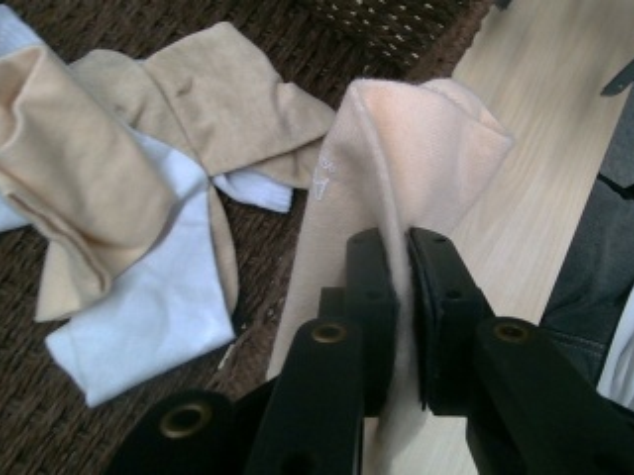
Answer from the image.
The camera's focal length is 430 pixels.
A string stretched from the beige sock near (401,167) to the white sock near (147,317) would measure 17 centimetres.
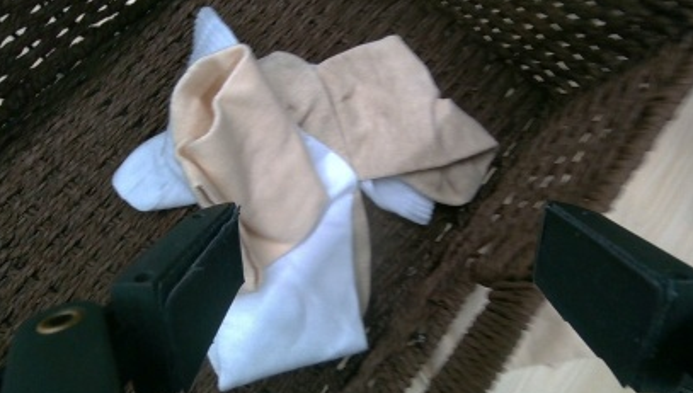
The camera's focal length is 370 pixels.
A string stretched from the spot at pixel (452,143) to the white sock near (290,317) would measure 13 centimetres.
